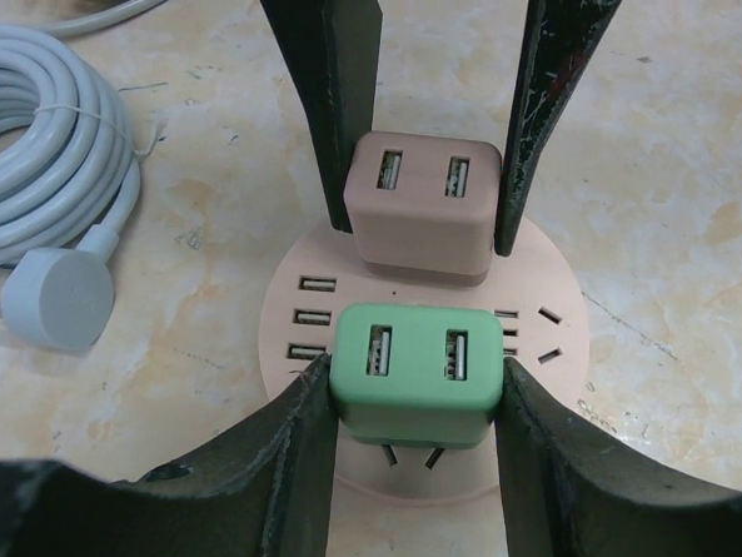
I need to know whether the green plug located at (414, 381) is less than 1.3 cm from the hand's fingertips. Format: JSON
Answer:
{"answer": false}
